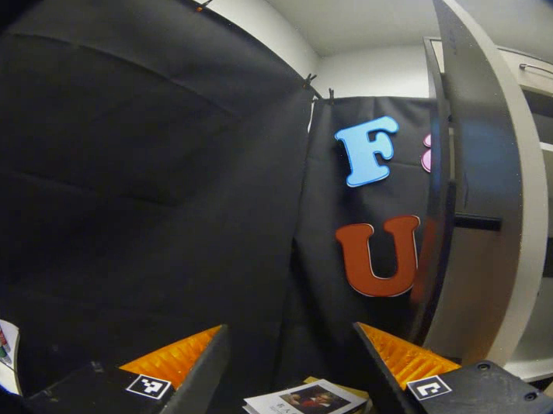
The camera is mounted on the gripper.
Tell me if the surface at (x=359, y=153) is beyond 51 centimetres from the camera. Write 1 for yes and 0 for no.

1

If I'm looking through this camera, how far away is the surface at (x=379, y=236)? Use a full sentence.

The distance from the camera to the surface at (x=379, y=236) is 85.2 centimetres.

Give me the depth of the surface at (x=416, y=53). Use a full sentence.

The surface at (x=416, y=53) is at a depth of 142.4 centimetres.

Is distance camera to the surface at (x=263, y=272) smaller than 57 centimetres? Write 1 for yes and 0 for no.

0

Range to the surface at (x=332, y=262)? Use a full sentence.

The surface at (x=332, y=262) is at a depth of 91.6 centimetres.

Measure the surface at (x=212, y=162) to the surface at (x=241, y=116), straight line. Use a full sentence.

Measured point to point, the surface at (x=212, y=162) and the surface at (x=241, y=116) are 20.5 centimetres apart.

